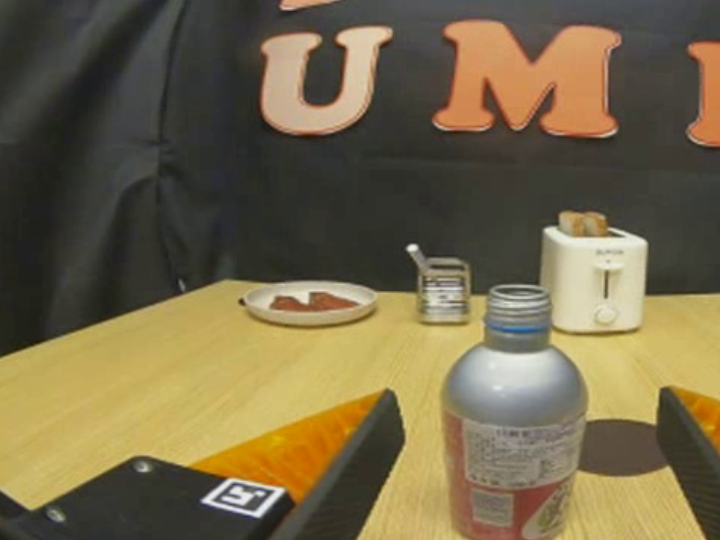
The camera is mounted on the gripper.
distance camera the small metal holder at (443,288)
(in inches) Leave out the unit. 25.3
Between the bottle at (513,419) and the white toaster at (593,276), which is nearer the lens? bottle
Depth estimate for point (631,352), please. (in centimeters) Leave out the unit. 48.1
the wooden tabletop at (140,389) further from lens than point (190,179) no
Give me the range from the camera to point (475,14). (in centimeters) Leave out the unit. 72.2
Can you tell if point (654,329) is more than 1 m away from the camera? no
